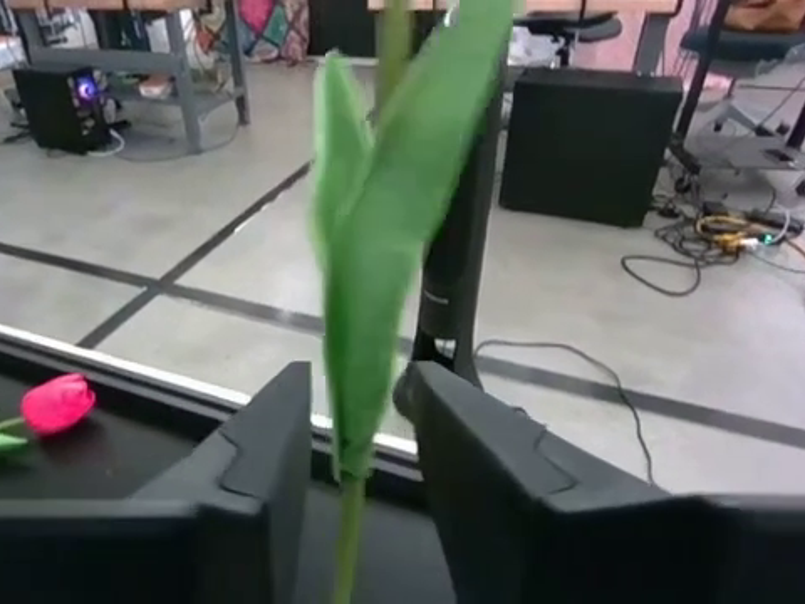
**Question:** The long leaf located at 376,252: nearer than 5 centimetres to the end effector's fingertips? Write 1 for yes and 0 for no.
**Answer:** 1

